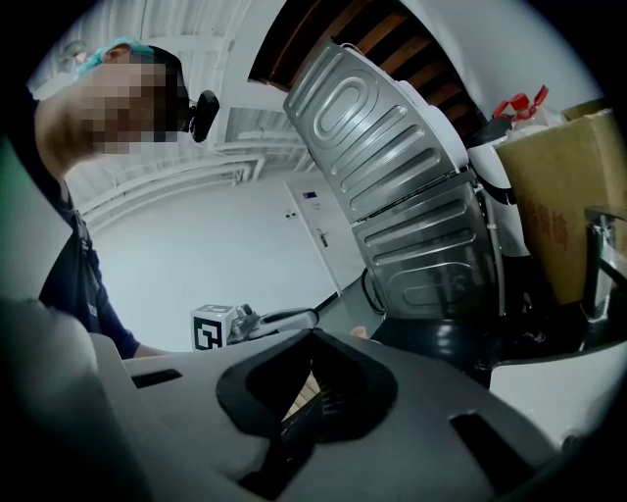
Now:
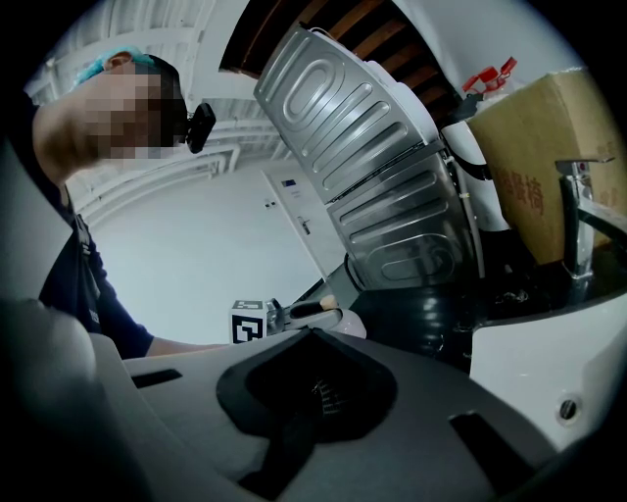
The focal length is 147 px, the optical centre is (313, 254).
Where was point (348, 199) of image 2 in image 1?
[375, 221]
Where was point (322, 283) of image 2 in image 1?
[336, 297]
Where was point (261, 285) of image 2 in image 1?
[271, 295]
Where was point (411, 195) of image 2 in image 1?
[440, 223]
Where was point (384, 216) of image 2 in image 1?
[410, 241]
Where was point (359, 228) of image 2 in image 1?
[383, 251]
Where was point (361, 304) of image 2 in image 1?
[383, 333]
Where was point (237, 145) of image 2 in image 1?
[262, 155]
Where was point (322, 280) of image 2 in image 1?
[336, 294]
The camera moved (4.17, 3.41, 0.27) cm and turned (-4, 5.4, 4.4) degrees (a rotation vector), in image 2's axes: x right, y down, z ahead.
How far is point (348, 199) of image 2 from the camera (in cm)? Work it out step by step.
Same point in image 1: (375, 221)
Lens distortion: small
Corrected for the turn = (375, 221) rotated by (4, -5.4, -4.4) degrees = (357, 207)
Shift in x = 357 - 348 = 9 px, too small to triangulate
Estimated depth ≈ 58.6 cm
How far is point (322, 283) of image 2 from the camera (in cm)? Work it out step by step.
Same point in image 1: (336, 297)
Lens distortion: small
Corrected for the turn = (336, 297) rotated by (4, -5.4, -4.4) degrees = (324, 284)
Shift in x = 324 - 322 = 2 px, too small to triangulate
Estimated depth ≈ 240.4 cm
